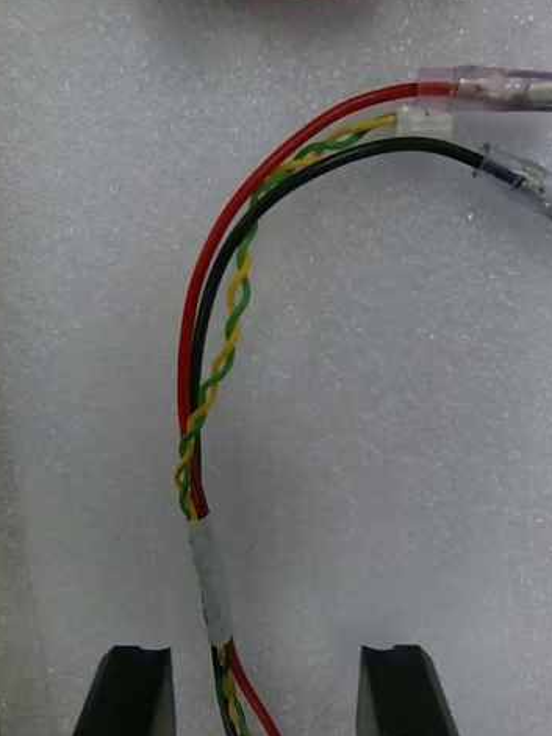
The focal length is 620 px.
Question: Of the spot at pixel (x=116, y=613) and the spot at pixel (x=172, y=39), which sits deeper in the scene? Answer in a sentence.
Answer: Of the spot at pixel (x=116, y=613) and the spot at pixel (x=172, y=39), the more remote from the camera is the spot at pixel (x=116, y=613).

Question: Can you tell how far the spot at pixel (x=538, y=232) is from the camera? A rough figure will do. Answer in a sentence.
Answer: In camera coordinates, the spot at pixel (x=538, y=232) has a depth of 95 millimeters.

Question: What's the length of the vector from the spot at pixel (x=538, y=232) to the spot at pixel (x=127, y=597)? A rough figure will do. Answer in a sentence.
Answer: Measured point to point, the spot at pixel (x=538, y=232) and the spot at pixel (x=127, y=597) are 95 millimeters apart.

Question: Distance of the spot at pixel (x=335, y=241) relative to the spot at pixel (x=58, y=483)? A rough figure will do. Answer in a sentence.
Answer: In the real scene, the spot at pixel (x=58, y=483) and the spot at pixel (x=335, y=241) are separated by 64 millimeters, point to point.

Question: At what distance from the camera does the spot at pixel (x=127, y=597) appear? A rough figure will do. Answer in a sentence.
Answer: The spot at pixel (x=127, y=597) appears at a camera distance of 113 millimeters.

